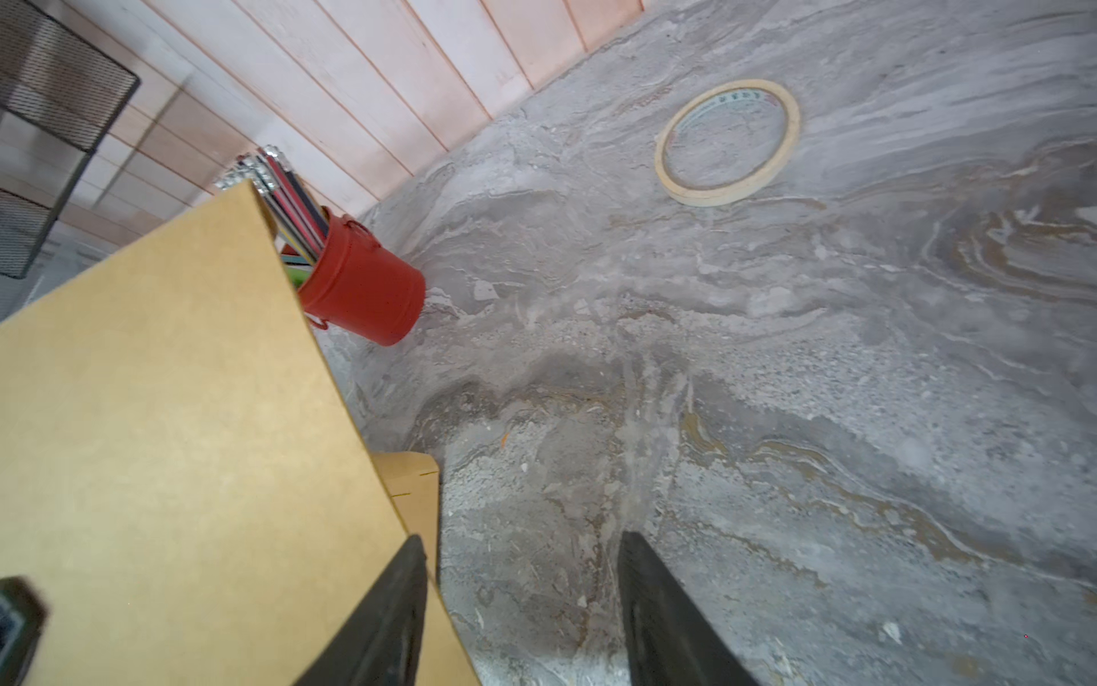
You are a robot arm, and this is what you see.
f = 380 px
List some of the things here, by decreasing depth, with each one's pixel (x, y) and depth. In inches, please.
1. red metal bucket: [356, 284]; 14.3 in
2. beige tape roll: [761, 176]; 10.1 in
3. beige cardboard box: [189, 492]; 4.7 in

